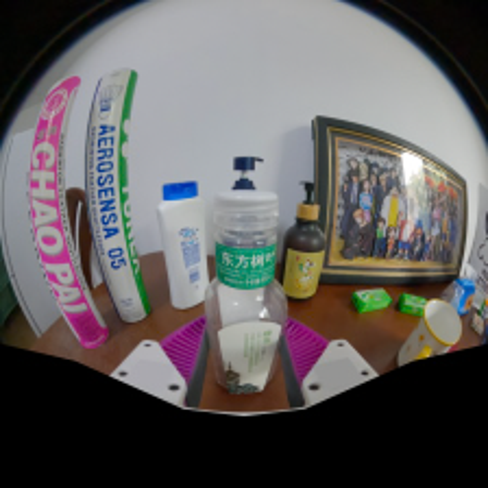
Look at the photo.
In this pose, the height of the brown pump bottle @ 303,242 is six inches.
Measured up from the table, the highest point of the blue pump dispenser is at nine inches.
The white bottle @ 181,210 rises eight inches from the table.
